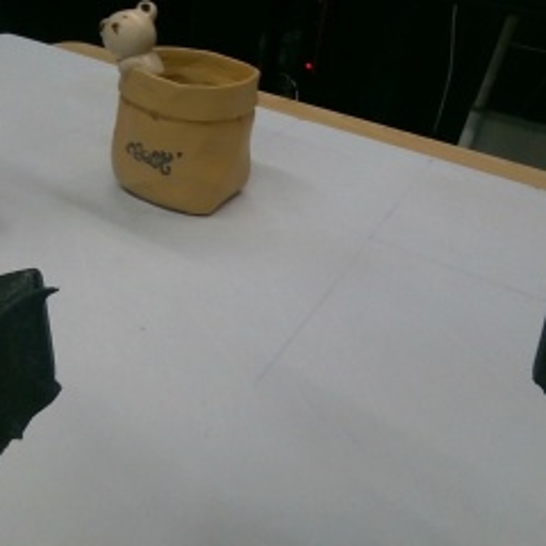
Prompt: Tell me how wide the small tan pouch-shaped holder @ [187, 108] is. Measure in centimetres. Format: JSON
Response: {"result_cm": 7.5}

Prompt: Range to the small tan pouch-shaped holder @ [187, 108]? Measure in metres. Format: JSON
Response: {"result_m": 0.253}

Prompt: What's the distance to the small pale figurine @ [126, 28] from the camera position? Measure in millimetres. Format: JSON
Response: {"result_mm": 249}

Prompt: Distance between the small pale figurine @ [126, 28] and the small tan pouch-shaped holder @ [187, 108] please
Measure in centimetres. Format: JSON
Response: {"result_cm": 5.0}

